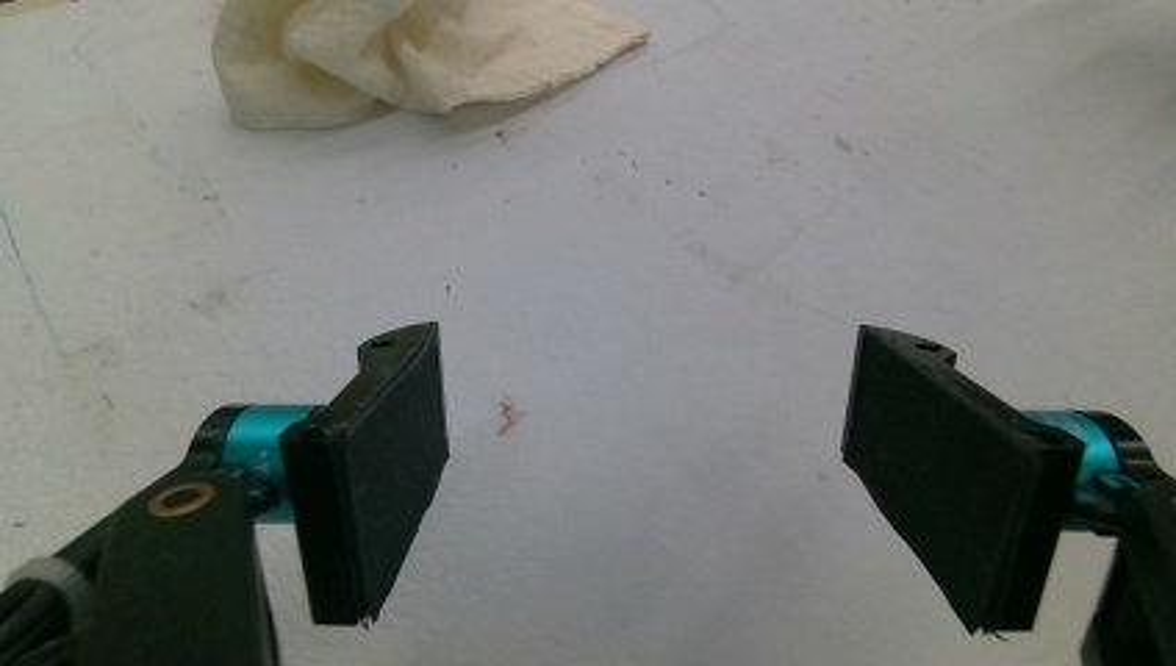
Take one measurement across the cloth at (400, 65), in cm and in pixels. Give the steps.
Actual span ≈ 16.6 cm
Edge pixels: (214, 65), (600, 65)
Apparent span = 600 - 214 = 386 px
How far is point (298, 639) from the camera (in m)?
0.13
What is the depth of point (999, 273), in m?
0.21
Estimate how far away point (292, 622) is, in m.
0.14
